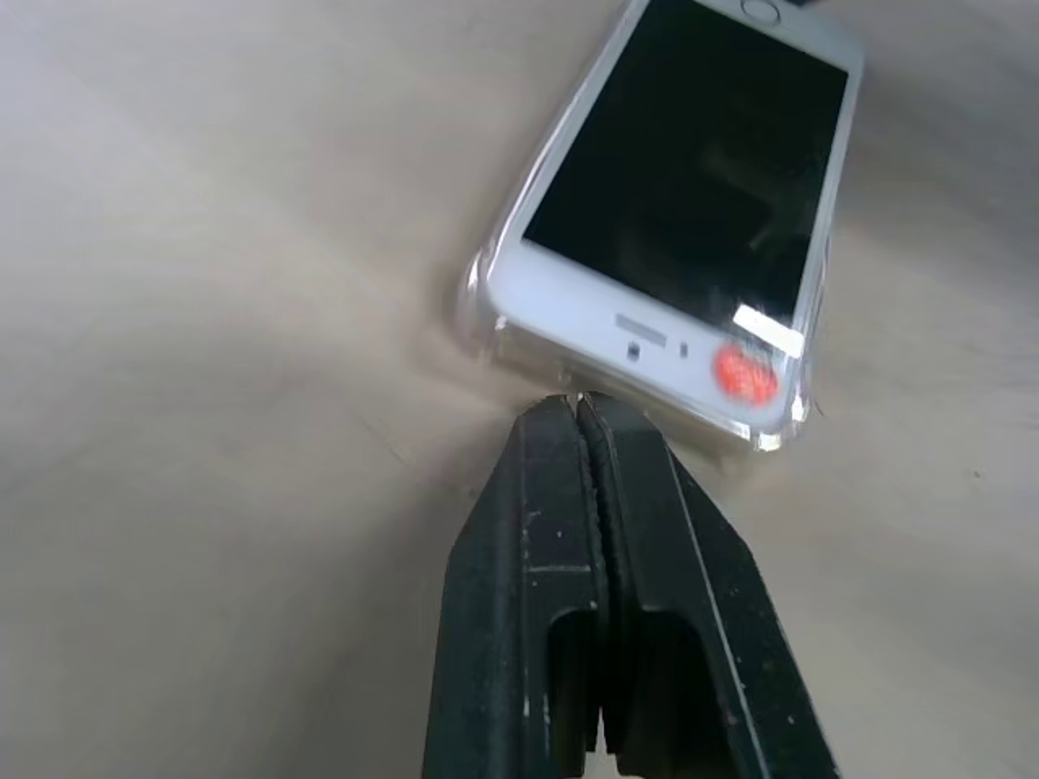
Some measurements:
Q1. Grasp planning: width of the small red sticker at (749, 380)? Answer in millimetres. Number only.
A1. 11

